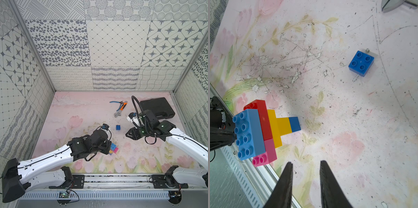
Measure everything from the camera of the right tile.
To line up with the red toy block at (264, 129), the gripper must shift left.
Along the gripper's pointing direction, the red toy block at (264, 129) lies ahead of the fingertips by 9 centimeters.
